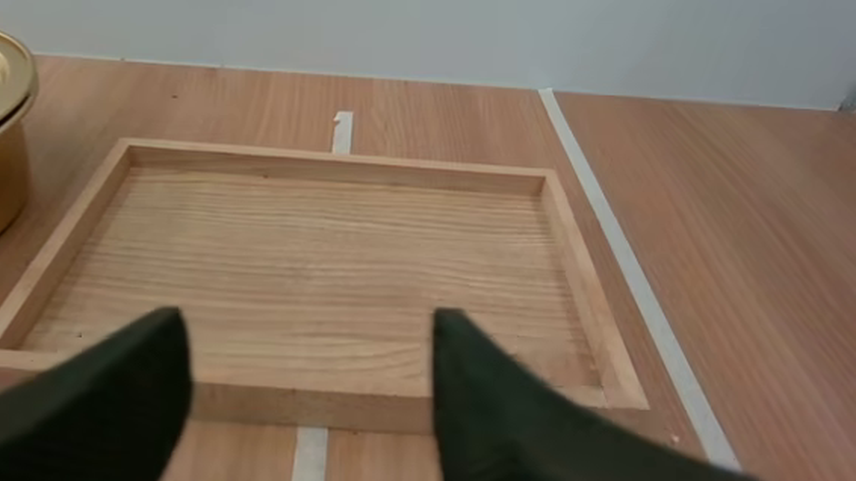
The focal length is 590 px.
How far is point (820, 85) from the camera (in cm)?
48.0
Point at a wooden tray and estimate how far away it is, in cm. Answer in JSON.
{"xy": [306, 265], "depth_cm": 29.1}
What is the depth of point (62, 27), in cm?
46.0
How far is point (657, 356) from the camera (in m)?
0.268
